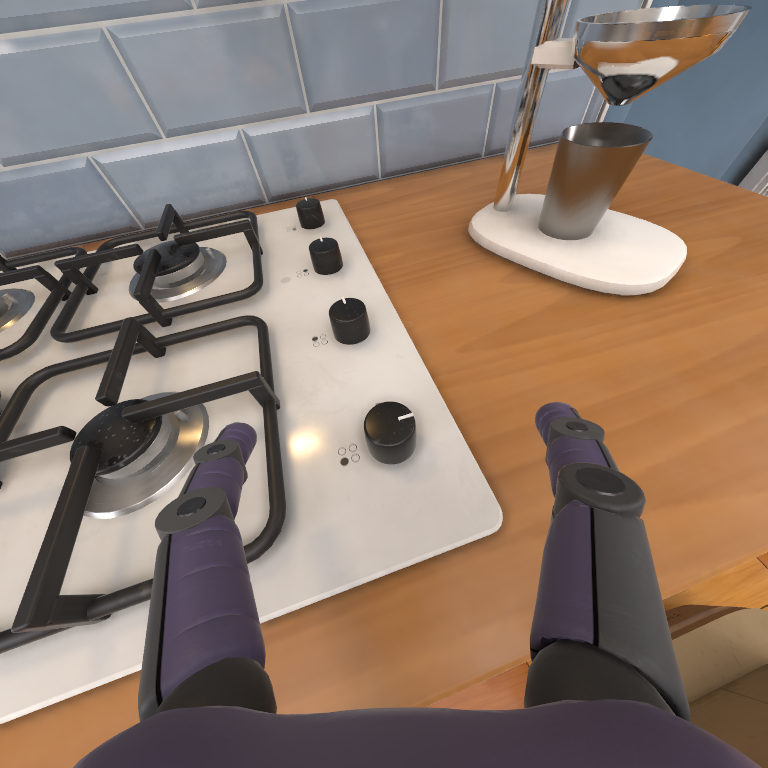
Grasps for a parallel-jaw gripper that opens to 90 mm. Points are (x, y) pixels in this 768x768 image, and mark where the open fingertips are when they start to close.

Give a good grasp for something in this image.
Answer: [[322, 334], [379, 322]]

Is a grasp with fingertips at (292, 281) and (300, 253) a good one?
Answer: No

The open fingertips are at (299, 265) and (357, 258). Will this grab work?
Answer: Yes

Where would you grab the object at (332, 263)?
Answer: [[304, 268], [350, 258]]

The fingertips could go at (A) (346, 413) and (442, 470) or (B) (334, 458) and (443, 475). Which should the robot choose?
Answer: A

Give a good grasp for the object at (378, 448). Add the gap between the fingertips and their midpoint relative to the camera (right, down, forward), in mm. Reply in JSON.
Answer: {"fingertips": [[352, 443], [430, 433]], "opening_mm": 55, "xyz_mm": [5, 38, 197]}

